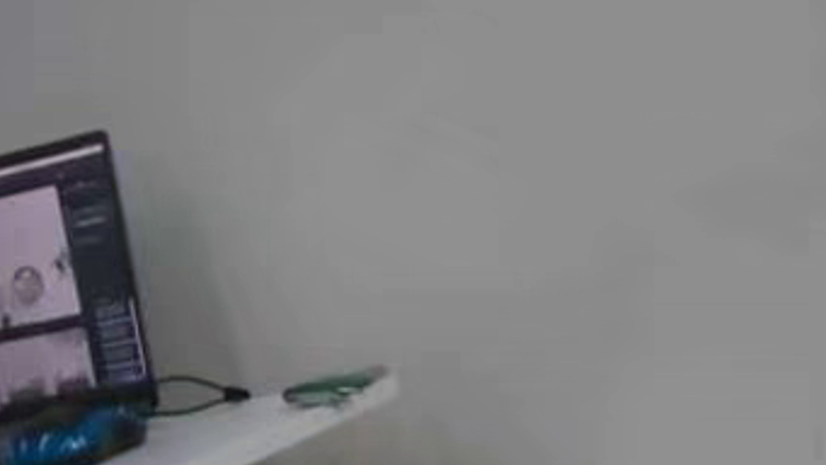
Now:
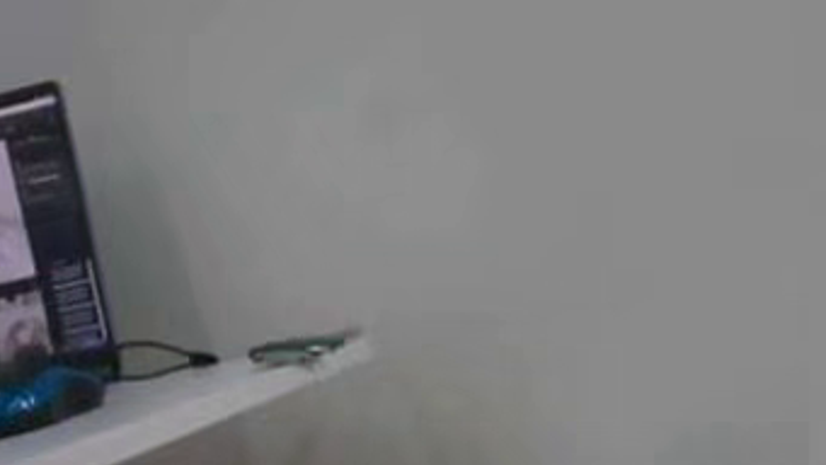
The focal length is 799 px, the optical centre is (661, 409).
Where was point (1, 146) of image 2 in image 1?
[51, 191]
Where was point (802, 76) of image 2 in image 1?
[816, 125]
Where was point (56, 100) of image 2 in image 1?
[104, 147]
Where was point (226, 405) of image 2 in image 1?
[261, 447]
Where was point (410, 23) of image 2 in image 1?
[439, 73]
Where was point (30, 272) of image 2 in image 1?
[75, 310]
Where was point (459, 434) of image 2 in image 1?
out of view
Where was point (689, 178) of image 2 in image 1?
[706, 222]
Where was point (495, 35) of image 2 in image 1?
[520, 85]
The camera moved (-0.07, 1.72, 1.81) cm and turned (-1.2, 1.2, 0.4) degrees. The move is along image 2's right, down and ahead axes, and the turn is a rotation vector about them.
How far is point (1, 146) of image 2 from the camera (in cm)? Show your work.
Same point in image 1: (51, 191)
Lens distortion: too large to triangulate
Estimated depth ≈ 67.0 cm
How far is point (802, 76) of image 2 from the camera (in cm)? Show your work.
Same point in image 1: (816, 125)
Lens distortion: small
Without the rotation = (816, 125) rotated by (1.2, -1.2, -0.4) degrees = (798, 106)
Parallax in y = 106 − 76 = 30 px
Pixels from centre = 106 − 409 = -303 px
Depth = (focal length × move down − pixels from centre × move ahead) / parallax = (799 × 1.72 − (-303) × 1.81) / 30 = (1374.28 − (-548.43)) / 30 = 1922.71 / 30 = 64.1 cm
